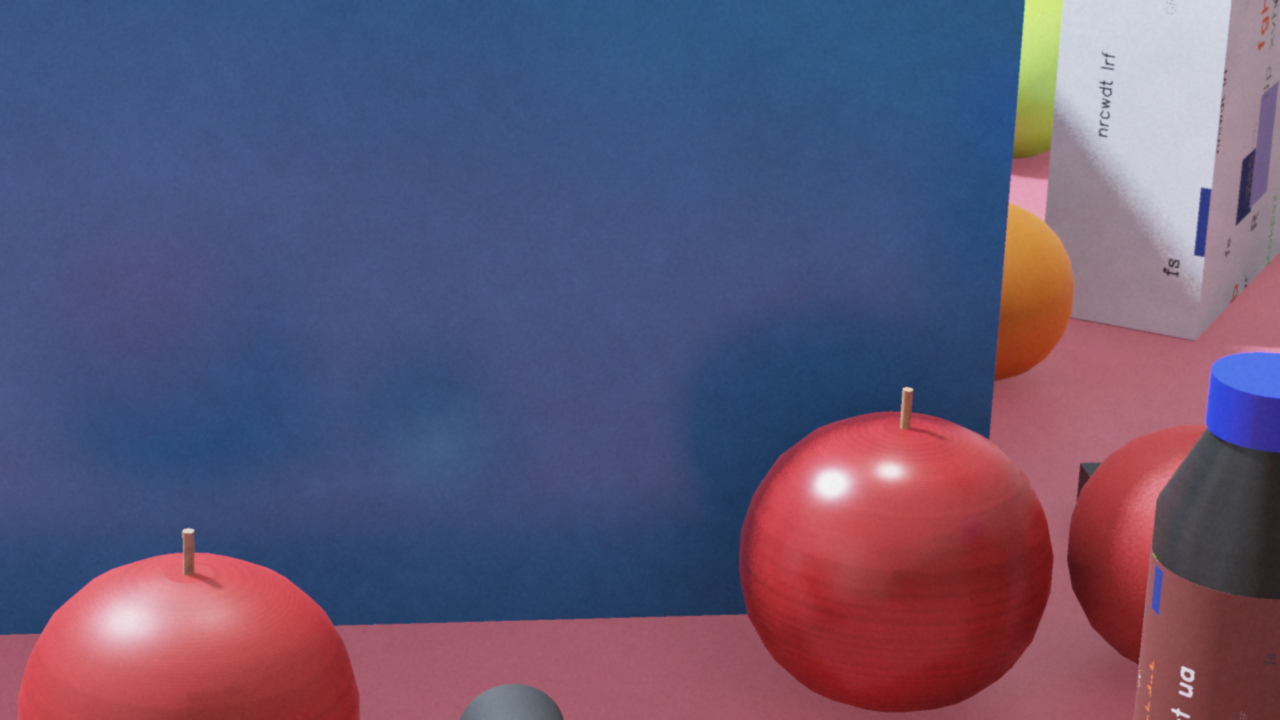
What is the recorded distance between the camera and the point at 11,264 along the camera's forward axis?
0.833 metres

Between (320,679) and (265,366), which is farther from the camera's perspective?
(265,366)

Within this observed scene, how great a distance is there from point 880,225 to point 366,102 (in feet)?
0.449

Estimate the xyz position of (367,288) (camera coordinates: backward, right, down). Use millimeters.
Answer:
(-849, -69, -18)

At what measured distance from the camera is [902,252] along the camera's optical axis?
34.15 inches

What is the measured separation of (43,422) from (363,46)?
127mm

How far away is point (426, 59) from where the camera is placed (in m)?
0.830

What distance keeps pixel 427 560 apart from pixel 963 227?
0.539 feet

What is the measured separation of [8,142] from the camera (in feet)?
2.696

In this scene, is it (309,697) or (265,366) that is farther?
(265,366)

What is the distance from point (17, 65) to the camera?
2.675ft

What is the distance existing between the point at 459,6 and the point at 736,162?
8.2cm

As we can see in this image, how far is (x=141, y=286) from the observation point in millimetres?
840

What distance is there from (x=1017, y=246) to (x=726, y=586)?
0.653 ft

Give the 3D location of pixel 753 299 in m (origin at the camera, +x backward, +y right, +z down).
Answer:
(-0.866, 0.029, -0.016)

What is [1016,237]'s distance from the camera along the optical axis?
1.043 m

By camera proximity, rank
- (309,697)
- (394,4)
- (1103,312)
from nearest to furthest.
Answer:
(309,697)
(394,4)
(1103,312)

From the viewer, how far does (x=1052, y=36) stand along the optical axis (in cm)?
126.0

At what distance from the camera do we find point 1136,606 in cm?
84.5

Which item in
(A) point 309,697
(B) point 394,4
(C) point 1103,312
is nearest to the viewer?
(A) point 309,697

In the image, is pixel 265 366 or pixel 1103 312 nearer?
pixel 265 366

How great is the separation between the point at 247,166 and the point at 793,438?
0.161 meters

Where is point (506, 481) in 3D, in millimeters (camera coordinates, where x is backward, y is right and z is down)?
(-874, -35, 32)
